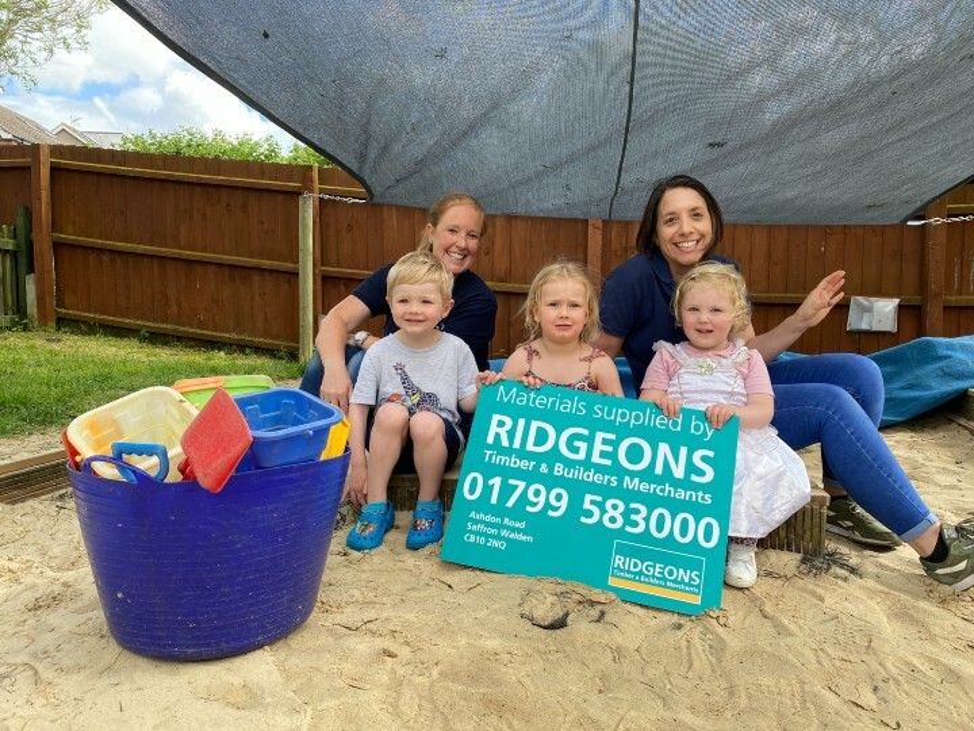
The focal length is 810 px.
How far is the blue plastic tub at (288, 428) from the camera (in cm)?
174.6
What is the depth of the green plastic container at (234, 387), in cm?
210.7
